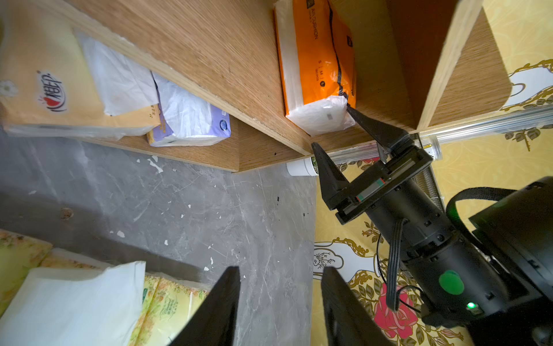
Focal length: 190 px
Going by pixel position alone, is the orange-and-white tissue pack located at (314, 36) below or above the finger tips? Above.
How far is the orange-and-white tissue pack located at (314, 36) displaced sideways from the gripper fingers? 4.3 cm to the right.
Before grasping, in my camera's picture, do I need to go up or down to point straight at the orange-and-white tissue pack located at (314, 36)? Up.
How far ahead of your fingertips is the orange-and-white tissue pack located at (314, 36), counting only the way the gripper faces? 20.6 cm.
